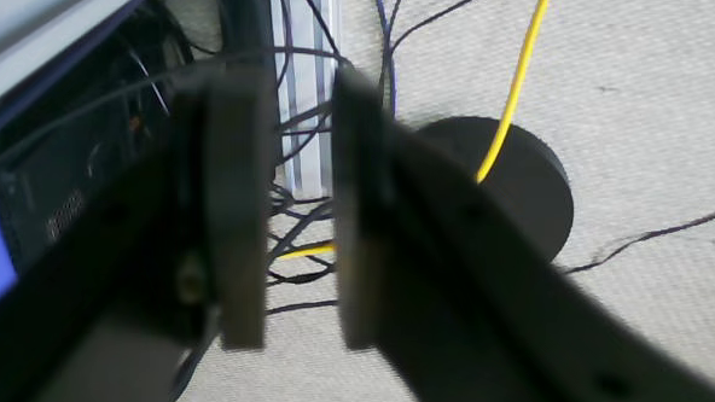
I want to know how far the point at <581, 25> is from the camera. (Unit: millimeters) 636 mm
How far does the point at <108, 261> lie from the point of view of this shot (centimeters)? 7.6 cm
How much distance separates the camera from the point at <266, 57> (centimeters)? 64.9 cm
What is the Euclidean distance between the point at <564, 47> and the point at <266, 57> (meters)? 0.290 m
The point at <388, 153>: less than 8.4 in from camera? yes
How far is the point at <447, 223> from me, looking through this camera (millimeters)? 82 mm
